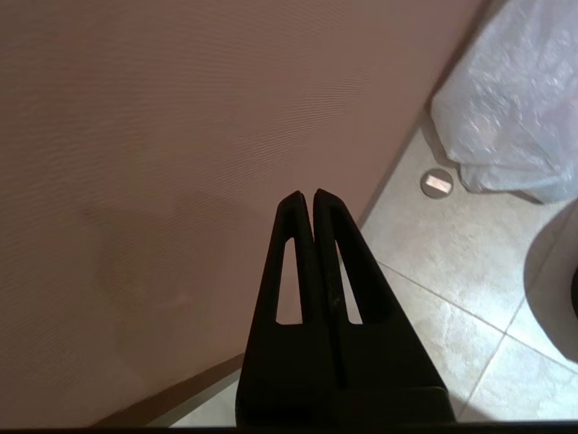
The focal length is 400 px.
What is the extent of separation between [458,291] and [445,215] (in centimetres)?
13.7

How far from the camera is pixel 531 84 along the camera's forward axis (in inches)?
24.86

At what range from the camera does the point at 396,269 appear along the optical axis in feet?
2.407

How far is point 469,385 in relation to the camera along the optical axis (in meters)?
0.676

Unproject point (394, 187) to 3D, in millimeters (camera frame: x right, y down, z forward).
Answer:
(199, -55, 763)

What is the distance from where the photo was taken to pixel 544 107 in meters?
0.639

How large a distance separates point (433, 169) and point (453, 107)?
121 millimetres

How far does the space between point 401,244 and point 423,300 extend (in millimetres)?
107

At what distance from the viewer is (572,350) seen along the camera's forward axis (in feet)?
2.163

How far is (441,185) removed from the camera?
74.8 cm

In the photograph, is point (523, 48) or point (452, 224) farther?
point (452, 224)

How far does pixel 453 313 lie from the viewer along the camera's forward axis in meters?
0.701

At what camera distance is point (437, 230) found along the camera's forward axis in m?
0.733

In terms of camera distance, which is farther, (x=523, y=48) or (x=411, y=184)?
(x=411, y=184)

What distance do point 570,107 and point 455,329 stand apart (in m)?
0.403

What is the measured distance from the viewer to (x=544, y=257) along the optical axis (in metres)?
0.691

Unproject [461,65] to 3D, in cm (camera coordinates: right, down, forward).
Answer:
(27.2, -24.1, 64.1)

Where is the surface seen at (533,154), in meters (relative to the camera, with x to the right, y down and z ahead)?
(0.391, -0.099, 0.651)

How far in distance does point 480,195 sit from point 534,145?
12.2 centimetres

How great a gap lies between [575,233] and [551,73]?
26.9cm
